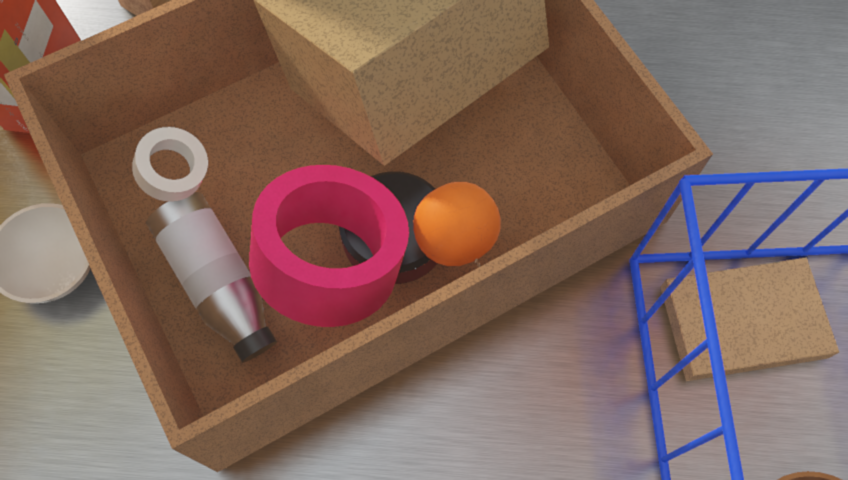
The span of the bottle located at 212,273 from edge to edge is 1.8 inches.
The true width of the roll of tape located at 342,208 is 4.1 inches.
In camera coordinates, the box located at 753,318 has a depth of 25.3 inches.
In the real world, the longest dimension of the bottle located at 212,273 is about 5.1 inches.
